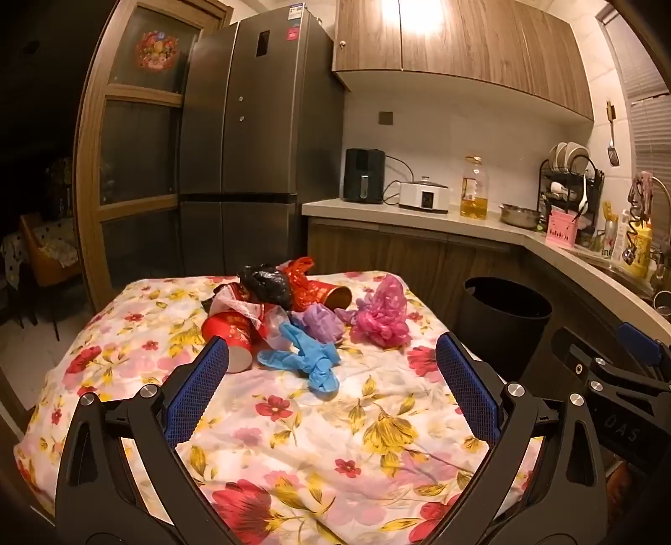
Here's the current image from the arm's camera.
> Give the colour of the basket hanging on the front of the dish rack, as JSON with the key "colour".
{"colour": "pink"}
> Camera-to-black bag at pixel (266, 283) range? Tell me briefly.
Approximately 0.41 metres.
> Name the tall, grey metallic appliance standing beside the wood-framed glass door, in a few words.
A refrigerator
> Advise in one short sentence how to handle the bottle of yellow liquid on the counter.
Grip it firmly around the body and keep it upright so it doesn't spill.
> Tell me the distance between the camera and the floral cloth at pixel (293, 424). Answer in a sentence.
I'd say 0.25 metres.
